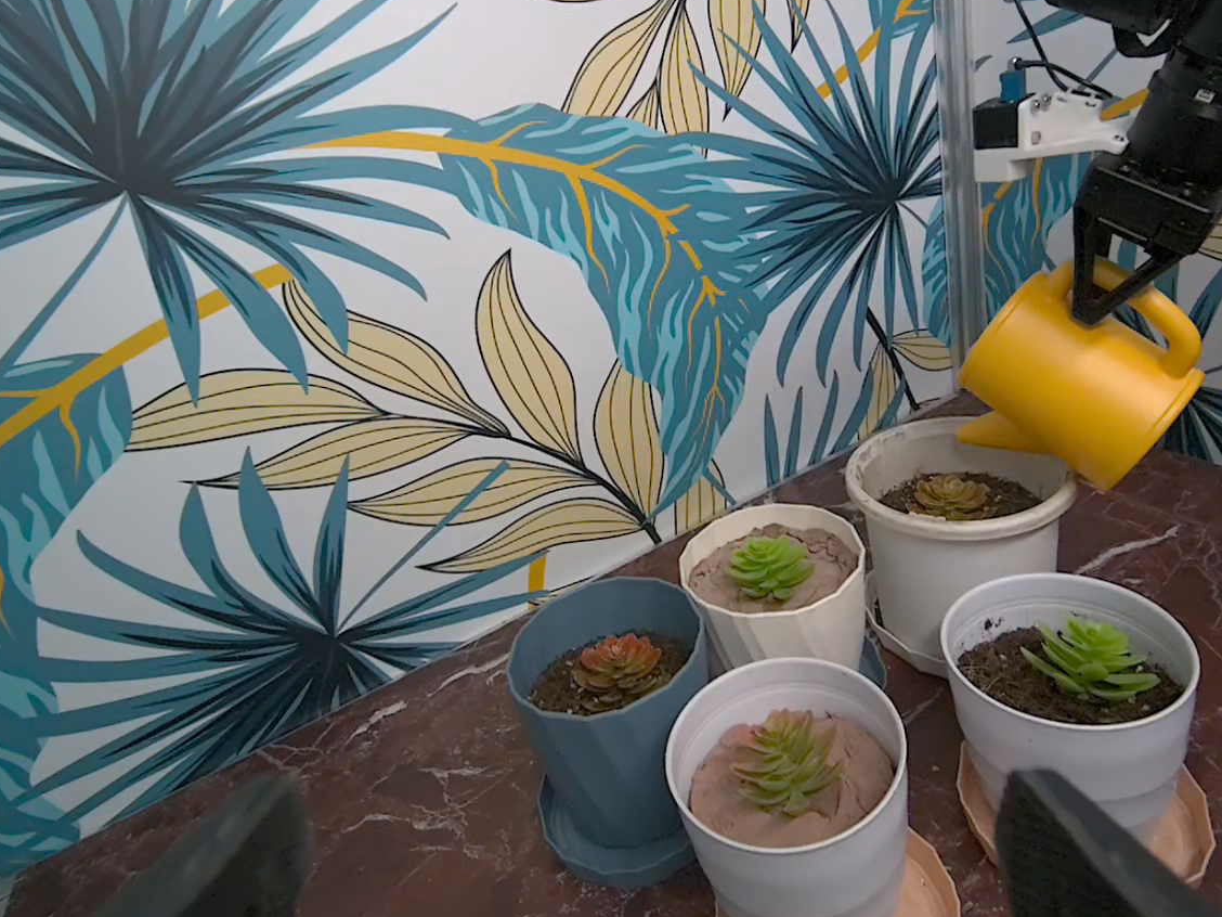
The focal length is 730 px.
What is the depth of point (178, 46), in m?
0.56
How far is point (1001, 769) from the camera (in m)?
0.41
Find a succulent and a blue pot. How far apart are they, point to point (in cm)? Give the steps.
Succulent: at (1088, 659), depth ≈ 41.4 cm
Blue pot: at (603, 754), depth ≈ 44.0 cm
Gap across the image ≈ 28.4 cm
Depth gap = 44.0 − 41.4 = 2.6 cm
Total distance = √(gap across the image² + depth gap²) = √(28.4² + 2.6²) = 28.5 cm
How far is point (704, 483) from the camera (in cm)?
88.7
